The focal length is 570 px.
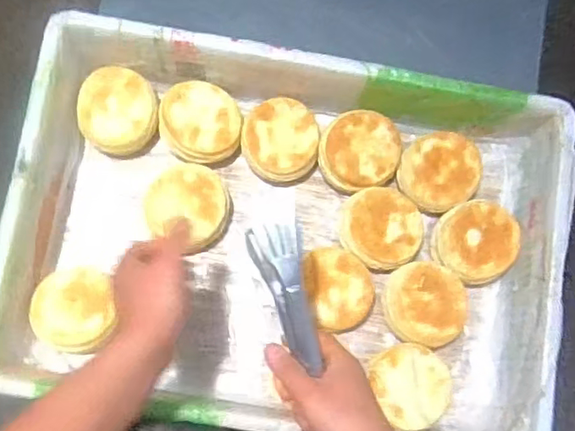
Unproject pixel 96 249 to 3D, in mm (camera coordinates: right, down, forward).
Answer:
(-240, 43, 707)

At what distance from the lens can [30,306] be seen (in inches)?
24.72

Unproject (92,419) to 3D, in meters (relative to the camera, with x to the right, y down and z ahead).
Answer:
(-0.141, 0.148, 0.398)

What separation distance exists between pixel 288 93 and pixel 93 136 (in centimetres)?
24.1

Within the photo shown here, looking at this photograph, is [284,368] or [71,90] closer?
[284,368]

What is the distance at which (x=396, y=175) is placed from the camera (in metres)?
0.725

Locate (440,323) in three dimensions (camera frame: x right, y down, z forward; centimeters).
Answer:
(18.0, 12.7, 66.7)

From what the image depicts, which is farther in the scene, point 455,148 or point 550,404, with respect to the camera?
point 455,148

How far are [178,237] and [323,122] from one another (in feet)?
0.908

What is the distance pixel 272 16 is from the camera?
880 mm

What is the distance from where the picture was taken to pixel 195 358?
2.190ft

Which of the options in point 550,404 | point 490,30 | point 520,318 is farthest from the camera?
point 490,30

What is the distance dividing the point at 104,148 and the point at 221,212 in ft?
0.547

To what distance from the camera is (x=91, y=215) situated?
0.709 m

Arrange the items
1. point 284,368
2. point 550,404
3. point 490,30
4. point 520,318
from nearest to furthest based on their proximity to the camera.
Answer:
point 284,368 < point 550,404 < point 520,318 < point 490,30

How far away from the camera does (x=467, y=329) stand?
27.60 inches

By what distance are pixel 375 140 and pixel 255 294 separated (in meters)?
0.237

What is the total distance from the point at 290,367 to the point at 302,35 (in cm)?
55.6

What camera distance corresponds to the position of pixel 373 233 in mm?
685

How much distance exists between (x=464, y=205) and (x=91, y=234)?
0.458 m

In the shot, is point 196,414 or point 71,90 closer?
point 196,414

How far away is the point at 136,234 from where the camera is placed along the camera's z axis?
0.722 metres

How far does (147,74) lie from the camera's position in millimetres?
718
